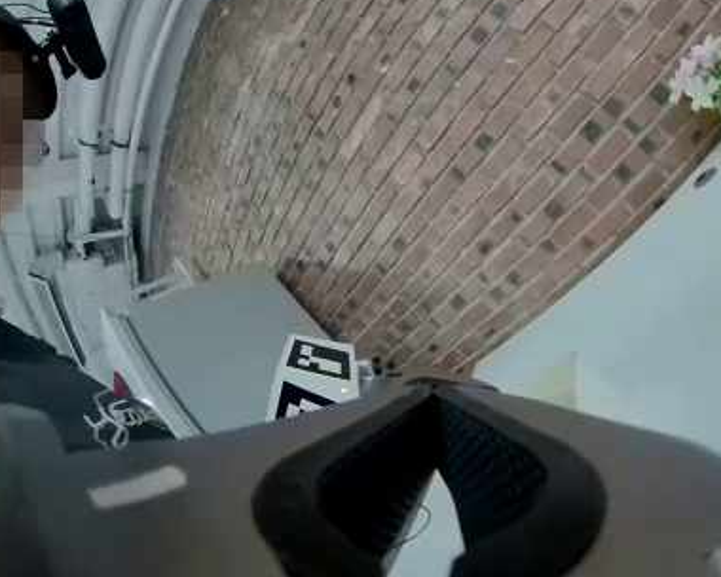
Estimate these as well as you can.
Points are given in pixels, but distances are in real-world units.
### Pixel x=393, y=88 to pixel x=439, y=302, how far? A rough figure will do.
Approx. 60 centimeters.

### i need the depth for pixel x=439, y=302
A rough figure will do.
Approx. 80 centimeters.

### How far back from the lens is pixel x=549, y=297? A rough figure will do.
Approx. 62 centimeters.

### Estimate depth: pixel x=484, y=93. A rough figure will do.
Approx. 52 centimeters.

